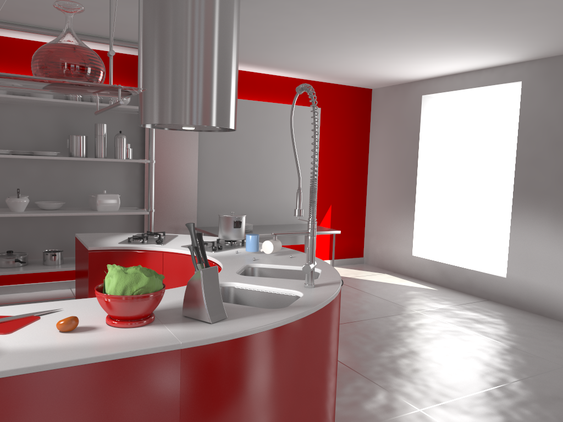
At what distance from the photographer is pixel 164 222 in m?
5.43

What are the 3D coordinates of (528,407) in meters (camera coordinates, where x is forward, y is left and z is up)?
(2.99, -1.52, -1.21)

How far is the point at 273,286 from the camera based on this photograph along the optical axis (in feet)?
7.23

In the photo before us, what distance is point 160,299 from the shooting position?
1.63 m

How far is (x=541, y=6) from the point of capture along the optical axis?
3421 millimetres

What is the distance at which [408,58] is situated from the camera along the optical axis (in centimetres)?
514

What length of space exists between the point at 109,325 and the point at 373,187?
5.94 m

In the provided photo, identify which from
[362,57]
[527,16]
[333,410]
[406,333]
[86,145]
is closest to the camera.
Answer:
[333,410]

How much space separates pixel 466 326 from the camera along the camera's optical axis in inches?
178

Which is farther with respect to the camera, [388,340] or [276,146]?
[276,146]

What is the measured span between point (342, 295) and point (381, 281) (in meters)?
0.97

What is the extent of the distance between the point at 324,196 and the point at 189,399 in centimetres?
555

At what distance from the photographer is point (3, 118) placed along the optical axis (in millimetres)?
4625

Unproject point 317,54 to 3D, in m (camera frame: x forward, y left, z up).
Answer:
(5.12, -0.38, 1.64)

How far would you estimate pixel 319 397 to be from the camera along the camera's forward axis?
200 cm

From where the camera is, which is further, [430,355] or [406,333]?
[406,333]

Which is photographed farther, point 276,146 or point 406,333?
point 276,146

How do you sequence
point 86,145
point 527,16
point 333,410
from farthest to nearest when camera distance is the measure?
point 86,145 → point 527,16 → point 333,410

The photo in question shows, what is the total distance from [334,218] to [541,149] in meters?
2.92

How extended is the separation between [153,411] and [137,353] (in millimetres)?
195

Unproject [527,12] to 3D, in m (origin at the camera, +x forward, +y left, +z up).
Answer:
(3.55, -1.79, 1.45)

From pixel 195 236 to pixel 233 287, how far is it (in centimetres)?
59

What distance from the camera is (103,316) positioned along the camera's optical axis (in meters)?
1.68
